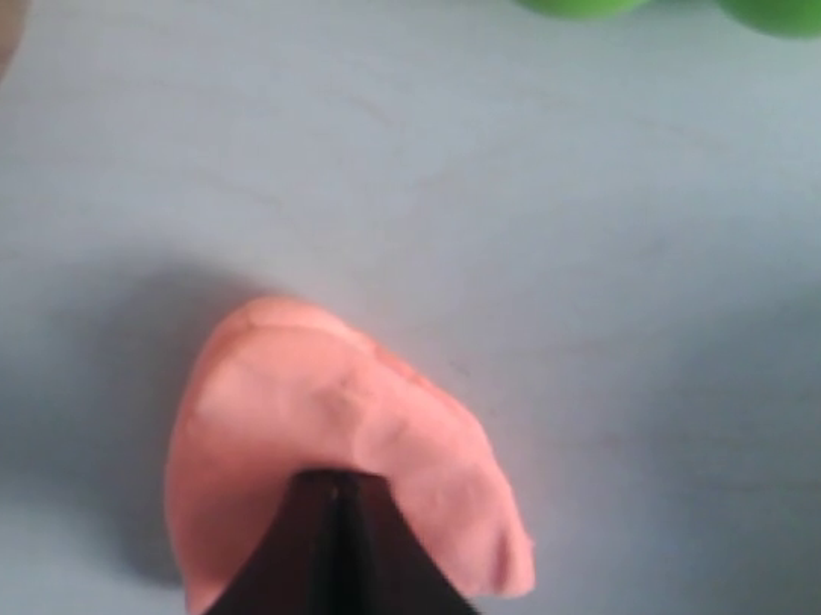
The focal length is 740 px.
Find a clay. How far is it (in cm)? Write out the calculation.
Position in the image: (293, 393)
Opposite edges: (169, 460), (488, 440)
Apparent size = sqrt((488 - 169)^2 + (460 - 440)^2) = 320 px
True size: about 4.9 cm
Depth = focal length * true size / apparent size = 740 * 4.9 / 320 = 11.3 cm
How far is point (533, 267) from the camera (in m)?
0.113
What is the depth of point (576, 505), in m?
0.126
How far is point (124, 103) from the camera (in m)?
0.107
